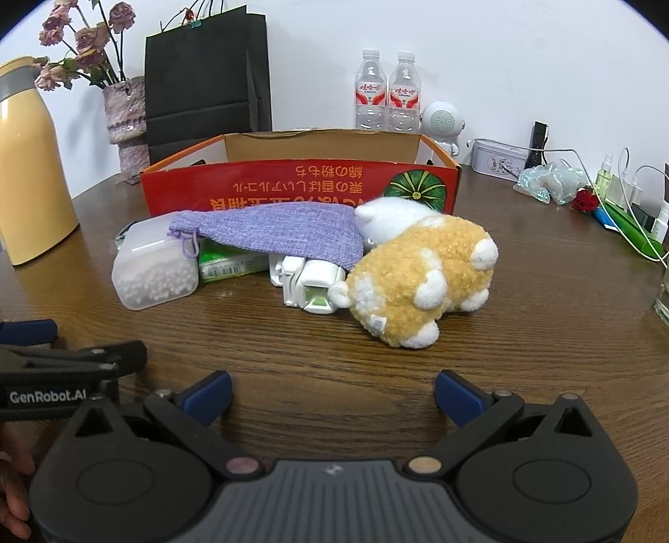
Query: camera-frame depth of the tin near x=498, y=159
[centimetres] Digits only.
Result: 49.8
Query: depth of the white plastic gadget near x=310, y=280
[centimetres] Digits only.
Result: 18.3
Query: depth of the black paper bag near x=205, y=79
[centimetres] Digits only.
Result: 43.4
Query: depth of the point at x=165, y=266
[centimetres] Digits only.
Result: 19.4
